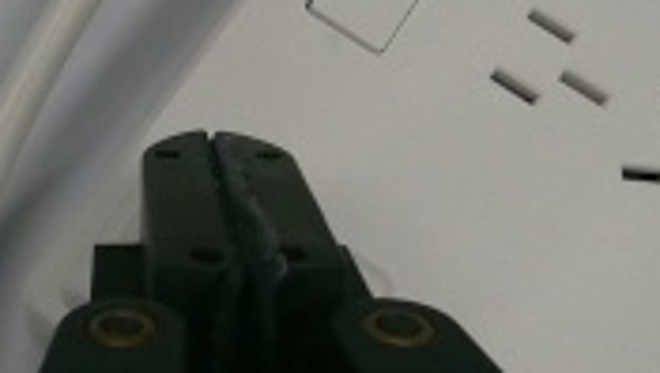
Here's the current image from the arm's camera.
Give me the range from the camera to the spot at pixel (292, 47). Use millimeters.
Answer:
125 mm.
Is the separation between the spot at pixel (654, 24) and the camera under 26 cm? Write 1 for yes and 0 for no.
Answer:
1
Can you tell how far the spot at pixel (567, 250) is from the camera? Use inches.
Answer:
5.0 in.
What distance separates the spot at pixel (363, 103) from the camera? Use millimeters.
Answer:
125 mm.
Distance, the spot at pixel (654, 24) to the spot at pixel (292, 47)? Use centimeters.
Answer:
5.9 cm.
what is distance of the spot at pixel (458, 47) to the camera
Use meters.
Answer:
0.132 m.
